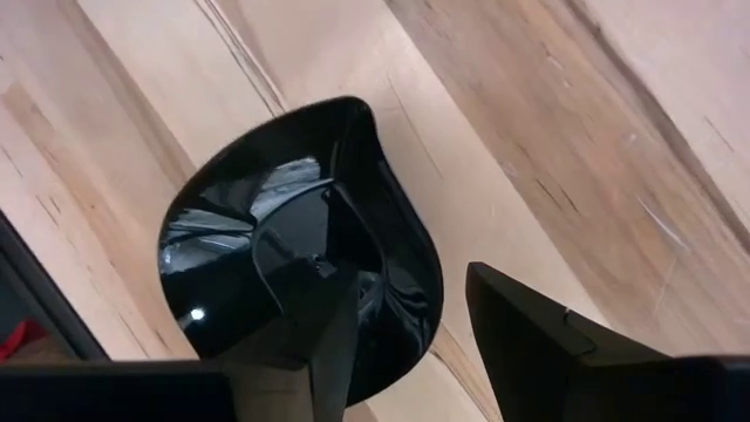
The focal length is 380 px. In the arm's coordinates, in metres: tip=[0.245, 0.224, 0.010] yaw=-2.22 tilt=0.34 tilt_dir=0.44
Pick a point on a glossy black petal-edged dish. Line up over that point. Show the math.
Glossy black petal-edged dish: at (293, 218)
Where the gripper would land: (418, 275)
Error right in the image ≈ -0.036 m
Error up in the image ≈ 0.016 m
Image right, in the arm's axes = (cos(yaw), sin(yaw)) = (cos(-2.22), sin(-2.22)) = (-0.605, -0.797)
Image up, in the arm's axes = (-sin(yaw), cos(yaw)) = (0.797, -0.605)
Move = error right * image right + error up * image up = -0.036 * (-0.605, -0.797) + 0.016 * (0.797, -0.605) = (0.035, 0.019) m
Target = tip + move = (0.245, 0.224) + (0.035, 0.019) = (0.280, 0.243) m
Distance to move = sqrt(0.035^2 + 0.019^2) = 0.040 m
Lined up already (within 0.02 m)? 0.040 >= 0.02, so no
